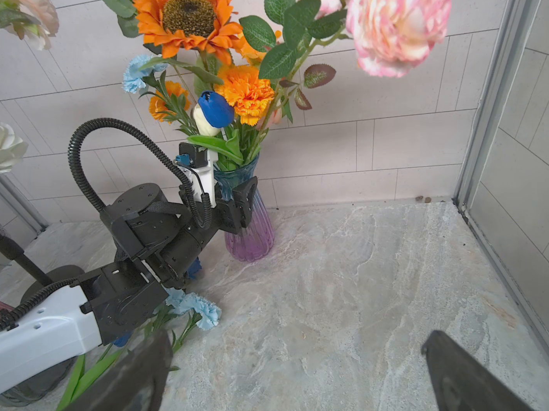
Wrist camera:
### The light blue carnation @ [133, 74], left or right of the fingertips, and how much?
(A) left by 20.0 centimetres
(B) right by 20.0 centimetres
(A)

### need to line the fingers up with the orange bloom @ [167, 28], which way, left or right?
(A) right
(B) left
(B)

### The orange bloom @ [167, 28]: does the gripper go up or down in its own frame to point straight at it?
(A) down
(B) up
(B)

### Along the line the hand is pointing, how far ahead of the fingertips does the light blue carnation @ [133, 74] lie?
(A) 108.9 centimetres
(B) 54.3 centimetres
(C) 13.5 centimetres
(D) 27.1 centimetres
(D)

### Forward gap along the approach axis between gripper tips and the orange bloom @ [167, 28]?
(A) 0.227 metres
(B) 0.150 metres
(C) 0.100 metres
(A)

